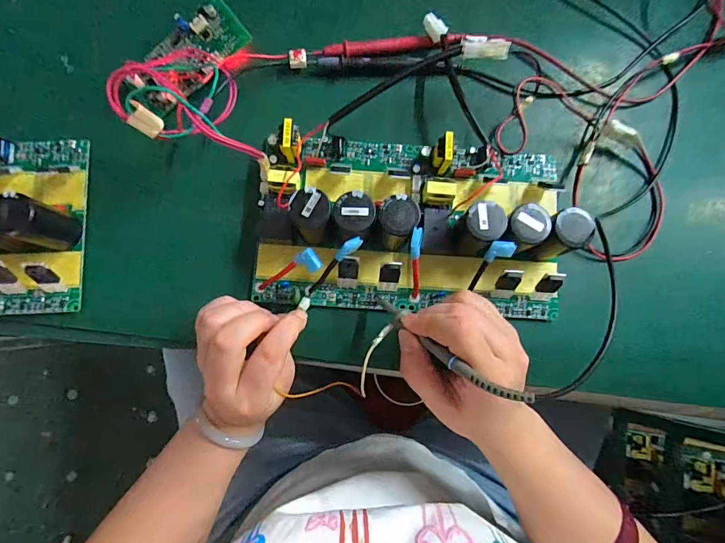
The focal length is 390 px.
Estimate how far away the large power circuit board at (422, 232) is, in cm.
30.0
